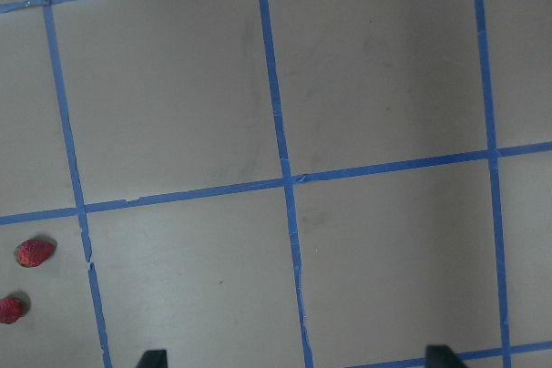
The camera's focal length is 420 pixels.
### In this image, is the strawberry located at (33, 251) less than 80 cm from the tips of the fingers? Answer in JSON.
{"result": true}

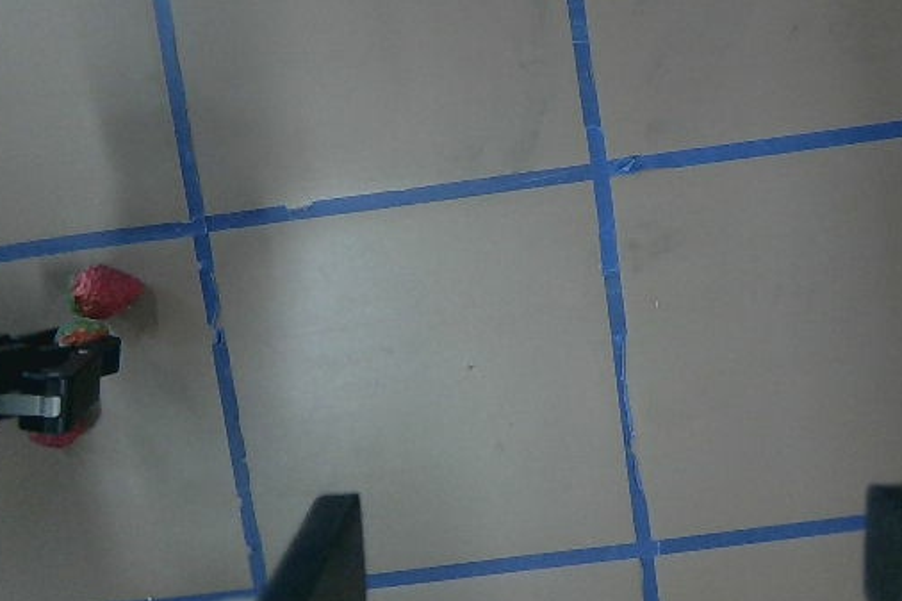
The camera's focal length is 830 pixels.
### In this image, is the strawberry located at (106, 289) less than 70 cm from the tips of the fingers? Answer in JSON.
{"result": true}

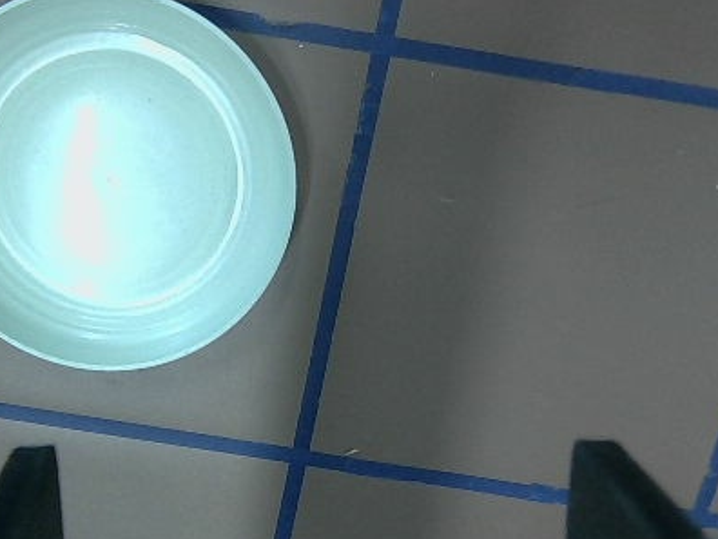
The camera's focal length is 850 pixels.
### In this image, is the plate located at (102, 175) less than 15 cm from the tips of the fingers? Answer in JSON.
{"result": false}

